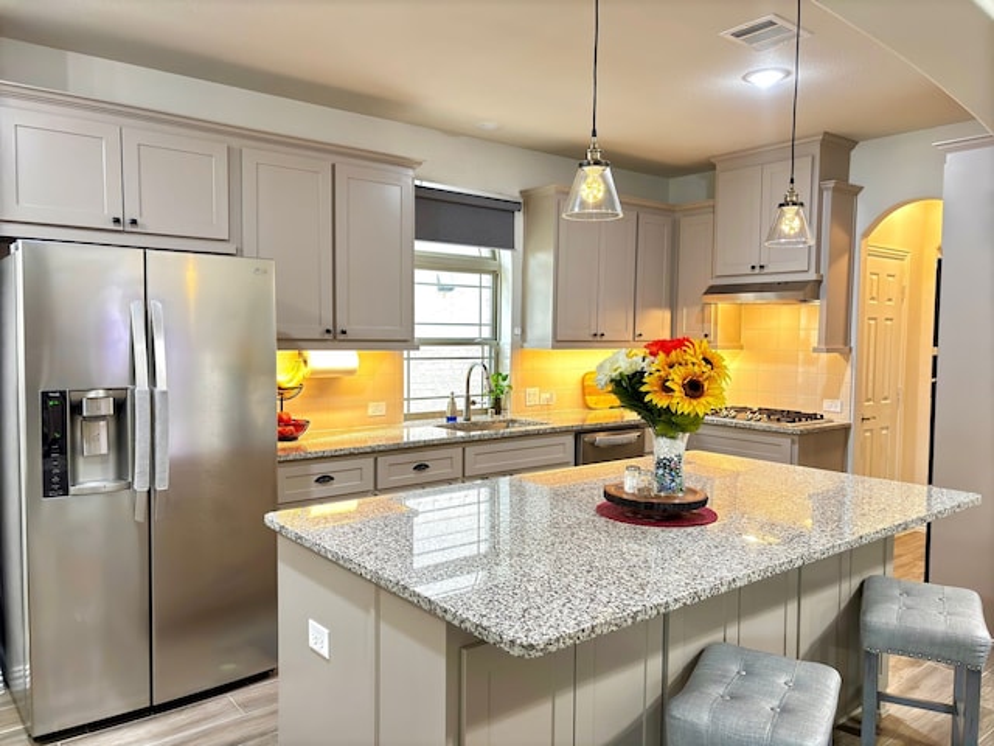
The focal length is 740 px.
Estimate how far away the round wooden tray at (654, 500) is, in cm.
221.7
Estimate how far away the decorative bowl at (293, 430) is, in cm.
356.2
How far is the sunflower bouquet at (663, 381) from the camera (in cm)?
214.5
